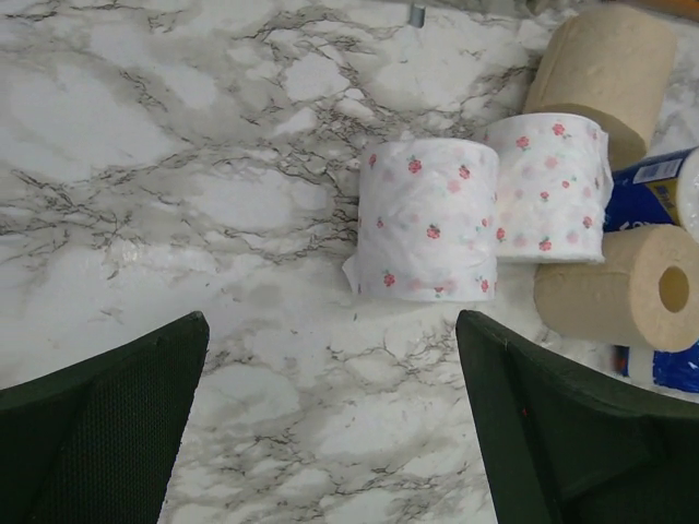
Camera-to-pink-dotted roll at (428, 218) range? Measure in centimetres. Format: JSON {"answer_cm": 29}
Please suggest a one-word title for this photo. Rolls
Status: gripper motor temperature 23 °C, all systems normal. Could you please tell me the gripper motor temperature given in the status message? The gripper motor temperature is 23 °C.
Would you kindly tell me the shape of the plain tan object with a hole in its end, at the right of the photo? It is a cylinder with a round hole in its end.
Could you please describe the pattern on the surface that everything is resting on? The surface has a marble-like pattern with grey and brownish veins on white.
